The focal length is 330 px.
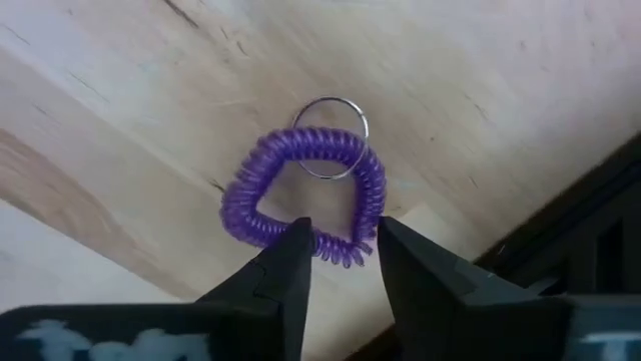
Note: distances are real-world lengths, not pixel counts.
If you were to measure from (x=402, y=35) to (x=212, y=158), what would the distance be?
67 mm

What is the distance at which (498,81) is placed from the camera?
9.7cm

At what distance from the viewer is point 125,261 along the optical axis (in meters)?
0.12

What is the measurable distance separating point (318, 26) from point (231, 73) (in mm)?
27

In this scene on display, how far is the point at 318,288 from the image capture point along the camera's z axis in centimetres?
12.7

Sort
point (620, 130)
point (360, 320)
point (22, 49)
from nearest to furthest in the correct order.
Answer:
1. point (22, 49)
2. point (620, 130)
3. point (360, 320)

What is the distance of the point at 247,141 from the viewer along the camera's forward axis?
100mm

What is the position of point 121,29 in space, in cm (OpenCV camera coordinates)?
(-5.2, -3.9, 8.5)

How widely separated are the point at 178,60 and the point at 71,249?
0.258 feet

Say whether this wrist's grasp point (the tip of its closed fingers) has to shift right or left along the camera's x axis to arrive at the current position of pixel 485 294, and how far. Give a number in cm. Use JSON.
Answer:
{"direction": "right", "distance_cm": 2.0}

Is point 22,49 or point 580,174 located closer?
point 22,49

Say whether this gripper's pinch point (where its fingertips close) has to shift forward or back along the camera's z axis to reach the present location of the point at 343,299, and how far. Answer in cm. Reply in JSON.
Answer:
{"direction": "forward", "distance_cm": 2.1}

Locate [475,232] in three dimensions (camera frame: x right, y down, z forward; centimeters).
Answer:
(5.8, 2.0, 12.0)

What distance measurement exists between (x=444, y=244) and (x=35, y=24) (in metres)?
0.14

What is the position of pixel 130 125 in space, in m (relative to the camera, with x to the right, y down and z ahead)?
(-0.056, -0.015, 0.096)

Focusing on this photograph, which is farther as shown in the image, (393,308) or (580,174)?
(580,174)

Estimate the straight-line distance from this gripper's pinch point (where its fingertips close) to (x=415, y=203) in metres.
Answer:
0.03

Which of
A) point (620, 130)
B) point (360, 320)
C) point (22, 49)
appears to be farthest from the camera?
point (360, 320)

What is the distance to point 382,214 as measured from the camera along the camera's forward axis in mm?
114

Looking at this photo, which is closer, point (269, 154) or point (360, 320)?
point (269, 154)

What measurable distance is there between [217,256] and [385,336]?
3.07 inches

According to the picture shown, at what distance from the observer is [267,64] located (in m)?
0.09

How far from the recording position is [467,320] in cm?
5.6

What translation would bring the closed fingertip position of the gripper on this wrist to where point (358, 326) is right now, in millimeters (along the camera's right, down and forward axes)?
(6, 44, 29)

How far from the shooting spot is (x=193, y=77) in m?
0.09

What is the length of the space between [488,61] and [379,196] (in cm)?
5.1

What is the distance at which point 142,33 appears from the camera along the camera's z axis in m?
0.09
